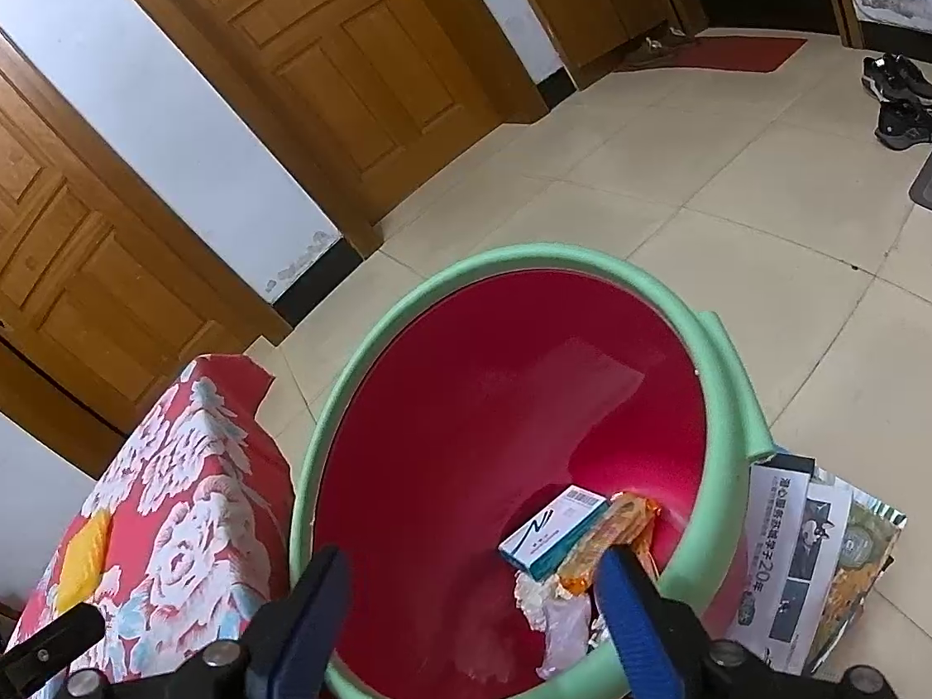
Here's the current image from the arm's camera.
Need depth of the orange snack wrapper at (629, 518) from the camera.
Its depth is about 14.6 inches.
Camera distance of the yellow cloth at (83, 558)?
Roughly 12.6 inches.
